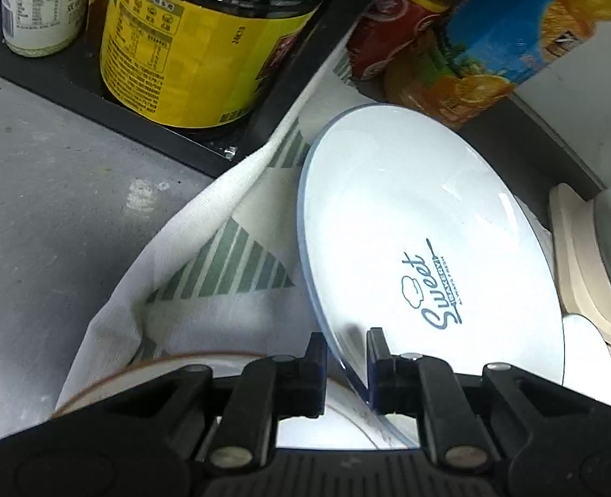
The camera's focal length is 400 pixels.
Of the spot at (300,375) and the spot at (249,326), the one in front from the camera's view is the spot at (300,375).
Checking the spot at (316,41) against the spot at (294,108), the one with less depth is the spot at (316,41).
From the lens, the spot at (316,40) is about 5.0 inches away.
